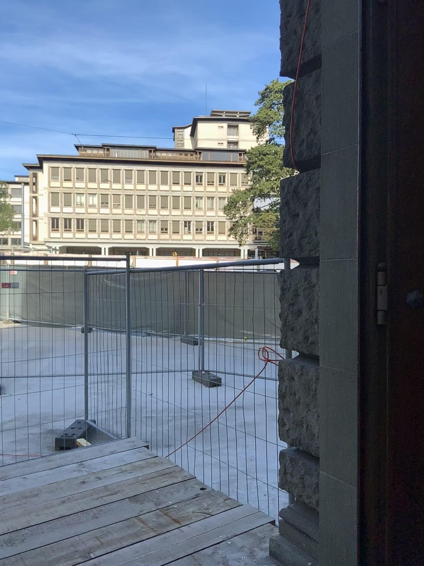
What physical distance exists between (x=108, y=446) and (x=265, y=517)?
6.09 ft

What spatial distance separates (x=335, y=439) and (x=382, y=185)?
119 cm

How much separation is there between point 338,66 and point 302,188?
1.89 feet

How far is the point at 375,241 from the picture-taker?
1822mm

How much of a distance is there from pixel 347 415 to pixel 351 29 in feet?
5.41

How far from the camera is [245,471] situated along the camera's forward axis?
4.42m

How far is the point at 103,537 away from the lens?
2.85 m

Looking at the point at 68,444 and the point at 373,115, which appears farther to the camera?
the point at 68,444

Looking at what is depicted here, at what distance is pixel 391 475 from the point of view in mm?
1719

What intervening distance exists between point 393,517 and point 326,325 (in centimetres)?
87

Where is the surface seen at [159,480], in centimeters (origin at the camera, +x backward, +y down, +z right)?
(-365, 157, -40)

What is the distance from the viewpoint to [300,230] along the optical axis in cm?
245

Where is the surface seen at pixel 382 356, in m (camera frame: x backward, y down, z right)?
(-1.81, 0.30, 0.66)

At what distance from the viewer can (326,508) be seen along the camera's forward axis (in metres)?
2.22

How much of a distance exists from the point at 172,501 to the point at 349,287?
213 centimetres

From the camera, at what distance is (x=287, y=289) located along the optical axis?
2.59 meters

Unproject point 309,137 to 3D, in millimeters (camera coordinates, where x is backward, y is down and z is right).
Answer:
(-2355, -697, 490)

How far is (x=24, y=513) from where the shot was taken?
314 centimetres

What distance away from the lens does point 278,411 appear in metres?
2.65
